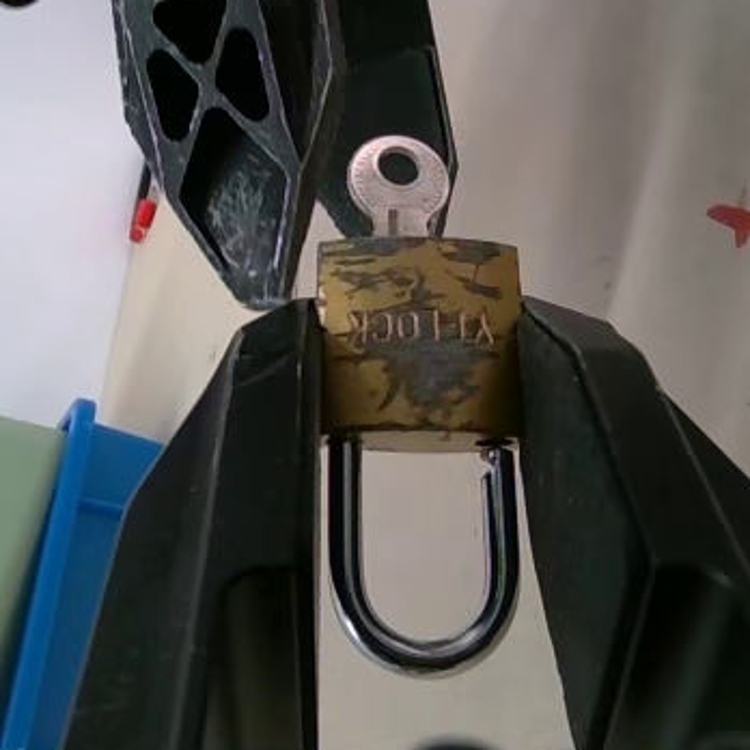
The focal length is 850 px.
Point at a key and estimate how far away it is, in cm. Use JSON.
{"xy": [399, 186], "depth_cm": 10.3}
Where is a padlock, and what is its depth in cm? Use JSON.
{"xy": [421, 335], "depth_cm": 9.2}
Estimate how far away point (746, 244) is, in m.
0.160
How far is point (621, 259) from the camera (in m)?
0.191
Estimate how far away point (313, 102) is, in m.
0.100
